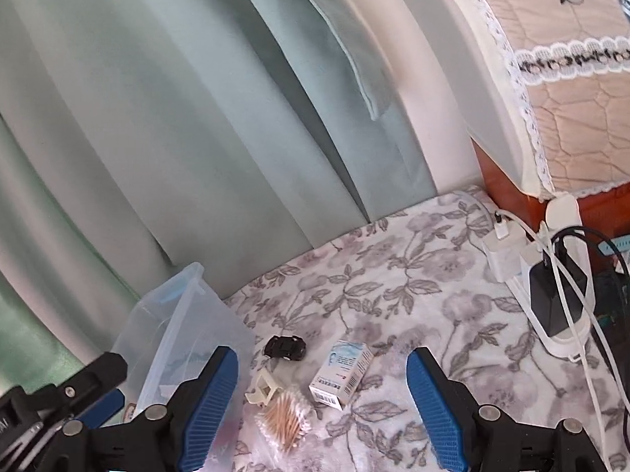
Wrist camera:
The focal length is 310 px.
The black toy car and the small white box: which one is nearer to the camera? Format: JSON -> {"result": "small white box"}
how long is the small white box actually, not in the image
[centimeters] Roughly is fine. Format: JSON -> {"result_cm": 8}
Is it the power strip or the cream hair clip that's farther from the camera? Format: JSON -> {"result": "cream hair clip"}
